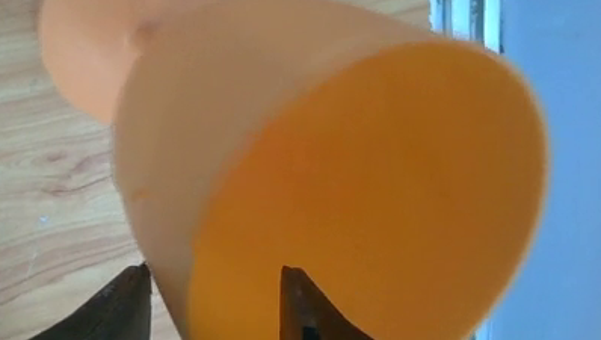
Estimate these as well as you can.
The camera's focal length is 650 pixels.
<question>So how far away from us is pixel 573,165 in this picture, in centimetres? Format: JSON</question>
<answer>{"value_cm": 34.9}</answer>
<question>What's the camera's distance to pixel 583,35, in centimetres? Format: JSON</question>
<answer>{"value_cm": 32.2}</answer>
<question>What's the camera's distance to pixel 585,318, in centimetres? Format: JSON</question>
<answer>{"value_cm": 36.7}</answer>
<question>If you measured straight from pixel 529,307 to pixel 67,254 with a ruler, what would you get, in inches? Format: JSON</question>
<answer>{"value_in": 11.2}</answer>
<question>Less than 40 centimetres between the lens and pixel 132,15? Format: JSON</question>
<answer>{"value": true}</answer>
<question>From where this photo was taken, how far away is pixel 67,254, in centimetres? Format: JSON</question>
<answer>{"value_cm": 27.9}</answer>
